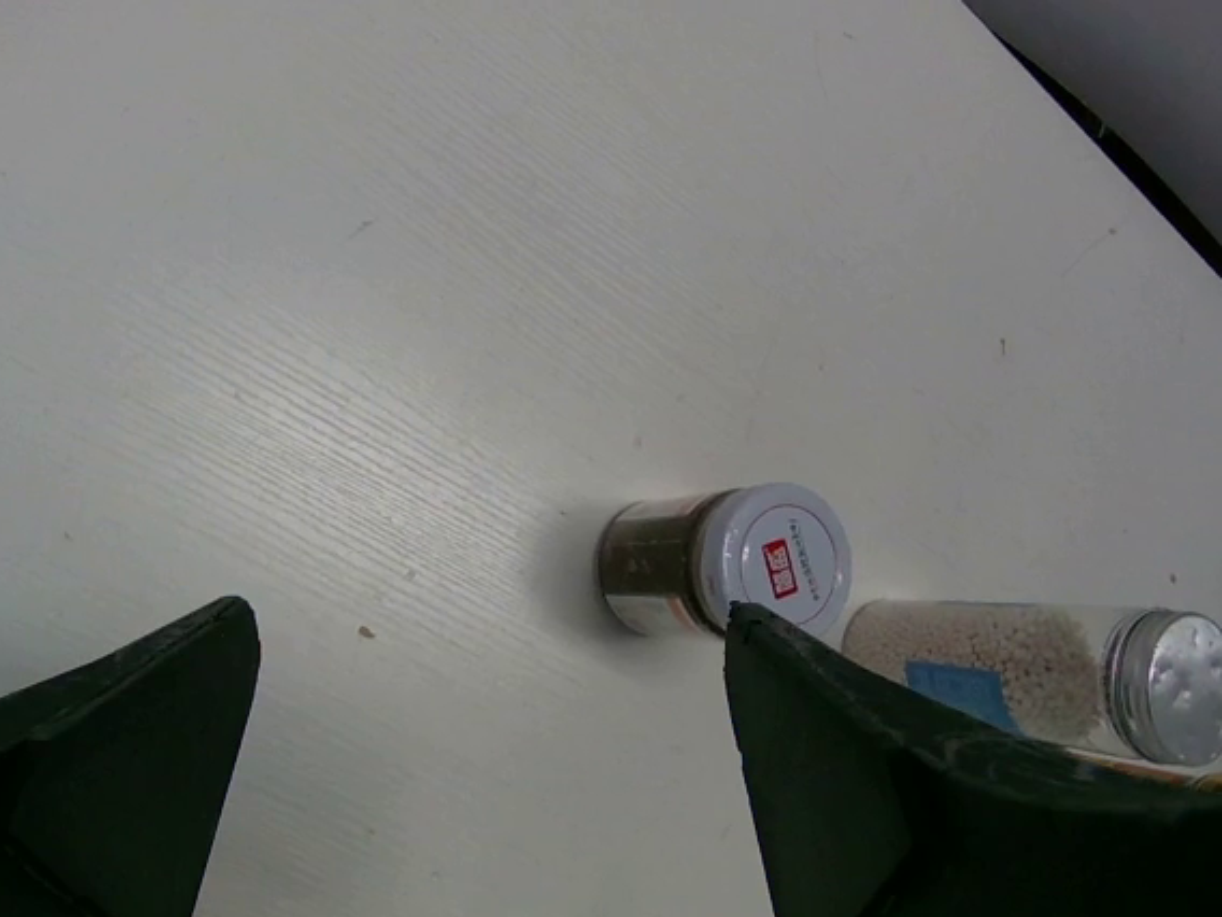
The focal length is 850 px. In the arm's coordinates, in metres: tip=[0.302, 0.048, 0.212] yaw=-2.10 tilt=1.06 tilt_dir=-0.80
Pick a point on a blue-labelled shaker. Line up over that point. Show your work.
Blue-labelled shaker: at (1020, 670)
Spot straight below the gripper: (294, 619)
Error right in the picture: about 0.275 m
Error up in the picture: about -0.021 m
Picture right, in the arm's axes = (cos(yaw), sin(yaw)) = (cos(-2.10), sin(-2.10)) = (-0.505, -0.863)
Picture up, in the arm's axes = (-sin(yaw), cos(yaw)) = (0.863, -0.505)
Move = error right * picture right + error up * picture up = 0.275 * (-0.505, -0.863) + (-0.021) * (0.863, -0.505) = (-0.157, -0.227) m
Target = tip + move = (0.302, 0.048) + (-0.157, -0.227) = (0.145, -0.179) m
Length of the move = sqrt((-0.157)^2 + (-0.227)^2) = 0.276 m
Lined up before moving (within 0.02 m)? 0.276 >= 0.02, so no
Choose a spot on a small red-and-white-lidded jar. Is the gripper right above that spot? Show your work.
Small red-and-white-lidded jar: at (728, 565)
Spot straight below the gripper: (294, 619)
Error right in the picture: about 0.134 m
Error up in the picture: about 0.019 m
Picture right, in the arm's axes = (cos(yaw), sin(yaw)) = (cos(-2.10), sin(-2.10)) = (-0.505, -0.863)
Picture up, in the arm's axes = (-sin(yaw), cos(yaw)) = (0.863, -0.505)
Move = error right * picture right + error up * picture up = 0.134 * (-0.505, -0.863) + 0.019 * (0.863, -0.505) = (-0.051, -0.125) m
Target = tip + move = (0.302, 0.048) + (-0.051, -0.125) = (0.251, -0.077) m
Length of the move = sqrt((-0.051)^2 + (-0.125)^2) = 0.135 m
Lined up (within 0.02 m)? 0.135 >= 0.02, so no
